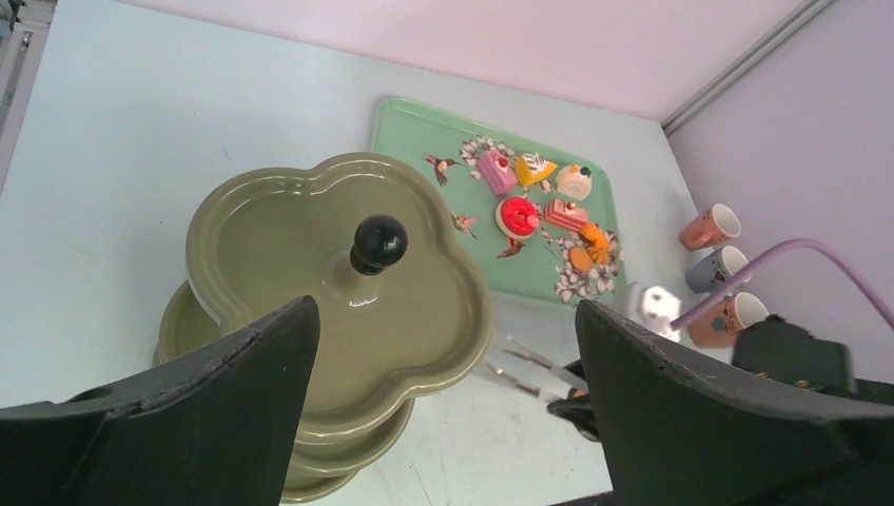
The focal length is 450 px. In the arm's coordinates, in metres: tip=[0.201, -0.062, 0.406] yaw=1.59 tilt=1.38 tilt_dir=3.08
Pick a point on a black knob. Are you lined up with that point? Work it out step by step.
Black knob: at (377, 242)
Spot straight below the gripper: (352, 389)
Offset right in the picture ~ -0.006 m, ignoring height (the point only appears right of the landing spot because of the viewpoint)
Offset up in the picture ~ 0.065 m
Picture right, in the arm's axes = (cos(yaw), sin(yaw)) = (cos(1.59), sin(1.59)) = (-0.019, 1.000)
Picture up, in the arm's axes = (-sin(yaw), cos(yaw)) = (-1.000, -0.019)
Move = offset right * picture right + offset up * picture up = -0.006 * (-0.019, 1.000) + 0.065 * (-1.000, -0.019) = (-0.065, -0.007) m
Goal = tip + move = (0.201, -0.062) + (-0.065, -0.007) = (0.136, -0.069) m
Distance to move = sqrt((-0.065)**2 + (-0.007)**2) = 0.065 m
Lined up (within 0.02 m)? 0.065 >= 0.02, so no
